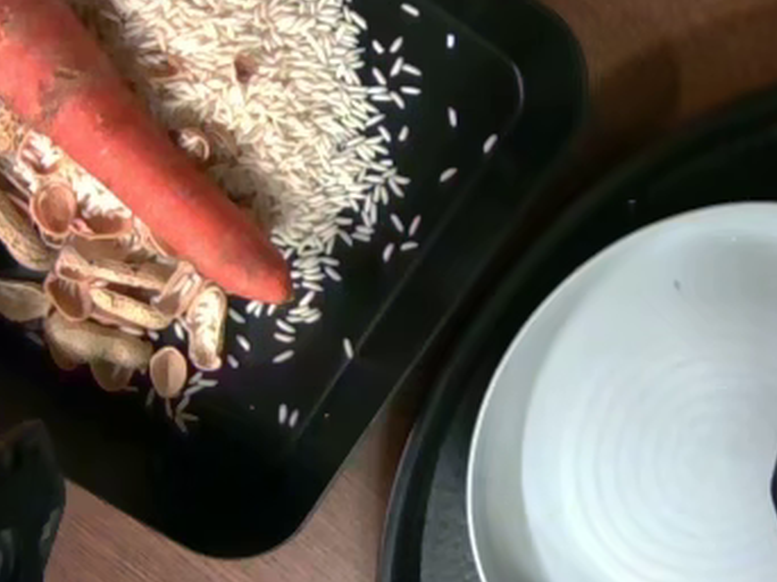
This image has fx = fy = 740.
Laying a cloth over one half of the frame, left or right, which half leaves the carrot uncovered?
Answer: right
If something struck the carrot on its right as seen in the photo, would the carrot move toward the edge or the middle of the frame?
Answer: the edge
